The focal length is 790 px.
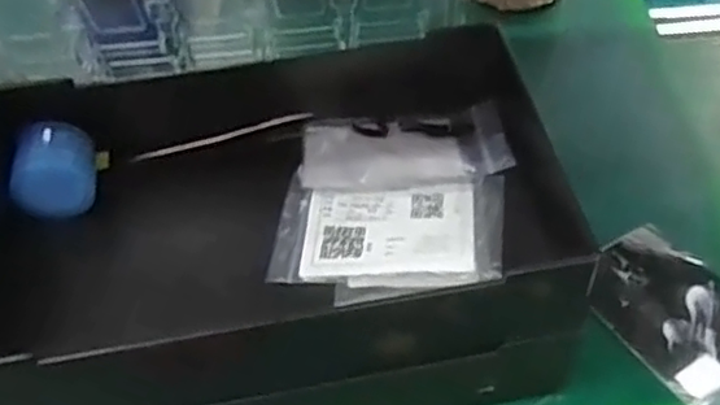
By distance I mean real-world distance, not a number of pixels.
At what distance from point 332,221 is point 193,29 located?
11.8 centimetres

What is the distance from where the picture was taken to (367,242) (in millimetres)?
373

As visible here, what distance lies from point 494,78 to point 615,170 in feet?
0.346

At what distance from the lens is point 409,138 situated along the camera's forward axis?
41.6 centimetres

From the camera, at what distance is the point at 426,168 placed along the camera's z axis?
397 millimetres

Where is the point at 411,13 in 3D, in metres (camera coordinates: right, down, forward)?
(0.027, -0.097, 0.405)

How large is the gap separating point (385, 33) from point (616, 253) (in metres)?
0.177

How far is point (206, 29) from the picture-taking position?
1.313 feet

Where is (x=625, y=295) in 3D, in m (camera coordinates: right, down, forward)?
(0.144, 0.050, 0.413)

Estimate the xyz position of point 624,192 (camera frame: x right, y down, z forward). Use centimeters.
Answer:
(15.7, -0.6, 45.3)

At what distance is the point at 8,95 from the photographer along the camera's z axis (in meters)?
0.386

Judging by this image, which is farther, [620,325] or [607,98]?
[607,98]

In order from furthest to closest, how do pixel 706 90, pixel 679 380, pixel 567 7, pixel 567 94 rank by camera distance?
1. pixel 706 90
2. pixel 567 7
3. pixel 567 94
4. pixel 679 380

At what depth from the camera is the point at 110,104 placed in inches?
16.44

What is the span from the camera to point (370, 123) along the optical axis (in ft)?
1.400

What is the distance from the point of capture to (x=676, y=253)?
0.429m

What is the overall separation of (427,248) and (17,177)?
0.193 metres

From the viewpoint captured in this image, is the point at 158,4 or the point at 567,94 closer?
the point at 158,4

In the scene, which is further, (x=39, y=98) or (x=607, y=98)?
(x=607, y=98)

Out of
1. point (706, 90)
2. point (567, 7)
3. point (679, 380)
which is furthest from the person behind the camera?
point (706, 90)

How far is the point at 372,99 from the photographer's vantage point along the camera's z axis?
45.3cm

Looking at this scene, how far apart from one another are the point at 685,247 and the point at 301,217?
218 mm

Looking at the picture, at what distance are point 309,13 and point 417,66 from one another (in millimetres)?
70
